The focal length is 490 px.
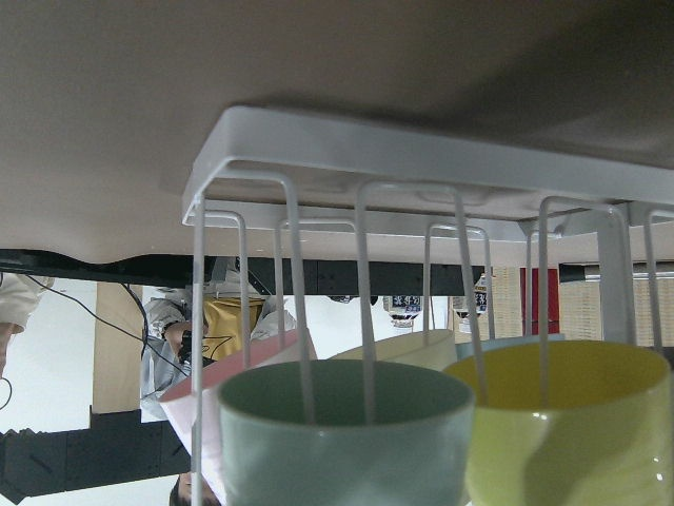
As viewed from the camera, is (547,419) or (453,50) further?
(547,419)

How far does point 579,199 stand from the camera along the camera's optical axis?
210 millimetres

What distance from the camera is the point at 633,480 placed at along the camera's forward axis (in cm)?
13.9

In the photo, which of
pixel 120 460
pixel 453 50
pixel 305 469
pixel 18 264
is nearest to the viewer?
pixel 453 50

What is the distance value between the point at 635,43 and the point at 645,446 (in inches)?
4.32

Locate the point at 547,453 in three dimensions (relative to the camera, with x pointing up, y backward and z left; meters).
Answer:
(-0.057, -0.141, -0.061)

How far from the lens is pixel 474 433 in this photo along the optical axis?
0.511 ft

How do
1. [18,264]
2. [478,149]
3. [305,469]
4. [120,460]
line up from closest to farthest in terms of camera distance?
1. [305,469]
2. [478,149]
3. [18,264]
4. [120,460]

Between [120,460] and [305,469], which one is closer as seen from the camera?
[305,469]

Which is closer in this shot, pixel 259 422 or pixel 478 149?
pixel 259 422

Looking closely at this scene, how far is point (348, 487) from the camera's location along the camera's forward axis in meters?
0.123

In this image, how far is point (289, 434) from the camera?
12.6 centimetres

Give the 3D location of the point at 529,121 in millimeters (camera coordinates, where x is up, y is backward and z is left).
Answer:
(39, -142, -56)

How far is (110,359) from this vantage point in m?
1.068

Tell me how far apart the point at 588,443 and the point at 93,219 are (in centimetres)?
30.1

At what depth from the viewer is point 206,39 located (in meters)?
0.097

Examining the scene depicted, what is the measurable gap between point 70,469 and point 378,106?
3.726 ft

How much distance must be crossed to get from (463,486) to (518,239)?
212mm

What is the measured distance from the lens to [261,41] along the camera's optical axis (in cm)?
9.8

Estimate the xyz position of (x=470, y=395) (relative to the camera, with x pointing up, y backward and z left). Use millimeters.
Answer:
(-41, -144, -39)

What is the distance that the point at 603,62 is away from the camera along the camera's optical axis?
0.106 metres

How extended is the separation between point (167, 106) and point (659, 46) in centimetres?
11.6
